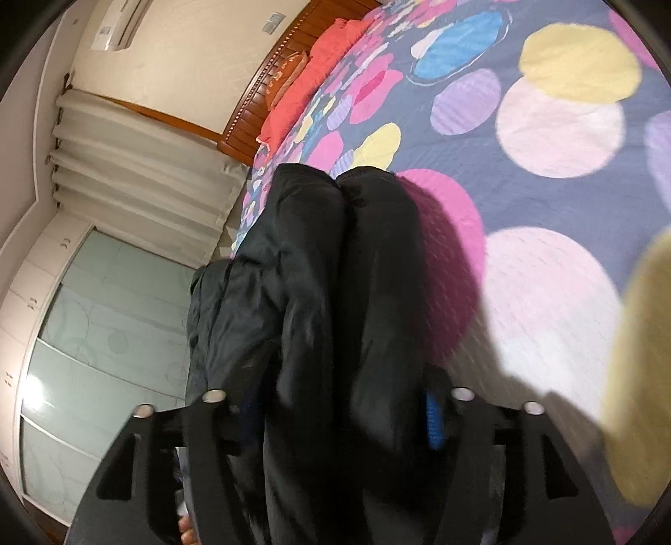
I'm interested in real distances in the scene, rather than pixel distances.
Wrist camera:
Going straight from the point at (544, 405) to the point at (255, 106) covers 74 inches.
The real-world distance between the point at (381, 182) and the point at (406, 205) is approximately 1 inch.
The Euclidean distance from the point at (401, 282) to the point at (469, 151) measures 4 inches.
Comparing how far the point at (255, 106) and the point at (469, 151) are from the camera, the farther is the point at (255, 106).
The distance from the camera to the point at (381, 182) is 6 inches.
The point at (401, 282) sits 4 inches from the camera.
